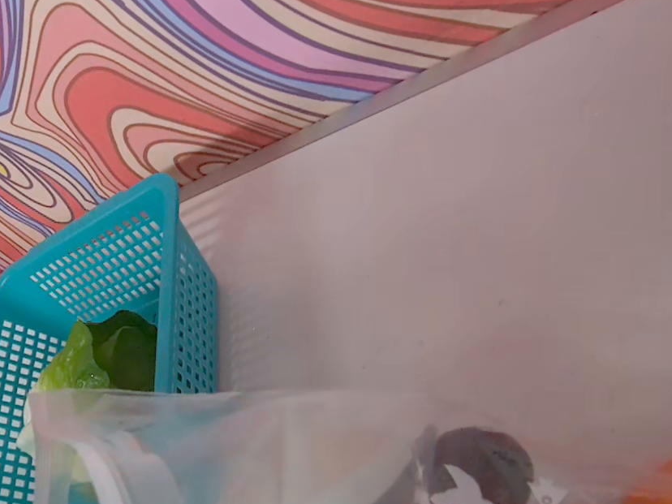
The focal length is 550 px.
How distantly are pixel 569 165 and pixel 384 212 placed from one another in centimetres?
11.0

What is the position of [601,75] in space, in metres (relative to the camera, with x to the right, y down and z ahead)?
(0.148, -0.096, 0.428)

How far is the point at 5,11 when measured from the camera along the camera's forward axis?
43.5 centimetres

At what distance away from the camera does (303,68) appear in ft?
1.683

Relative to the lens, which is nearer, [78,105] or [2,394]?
[2,394]

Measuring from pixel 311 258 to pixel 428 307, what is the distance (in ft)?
0.341

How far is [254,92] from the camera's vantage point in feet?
1.732

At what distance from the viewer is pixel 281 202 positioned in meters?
0.509

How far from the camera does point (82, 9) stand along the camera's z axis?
444 millimetres

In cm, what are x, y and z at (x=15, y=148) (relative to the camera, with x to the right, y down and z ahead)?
(-35.4, -11.6, 55.5)

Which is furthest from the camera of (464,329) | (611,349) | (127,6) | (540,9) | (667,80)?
(540,9)

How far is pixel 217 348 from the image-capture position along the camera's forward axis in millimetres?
455

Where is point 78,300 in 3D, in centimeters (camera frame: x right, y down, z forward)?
(-26.9, 4.5, 53.4)

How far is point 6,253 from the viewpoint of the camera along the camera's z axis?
2.375ft

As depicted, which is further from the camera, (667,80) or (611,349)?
(667,80)

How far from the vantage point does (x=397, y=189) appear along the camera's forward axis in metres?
0.457

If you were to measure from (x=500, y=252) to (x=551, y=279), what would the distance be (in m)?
0.033

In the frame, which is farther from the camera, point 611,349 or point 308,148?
point 308,148

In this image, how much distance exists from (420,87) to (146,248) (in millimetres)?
258

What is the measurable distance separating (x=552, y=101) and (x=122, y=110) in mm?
352

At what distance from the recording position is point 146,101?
1.716 ft

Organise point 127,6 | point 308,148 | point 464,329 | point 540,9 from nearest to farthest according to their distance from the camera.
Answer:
point 464,329, point 127,6, point 540,9, point 308,148

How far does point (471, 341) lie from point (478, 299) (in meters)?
0.026
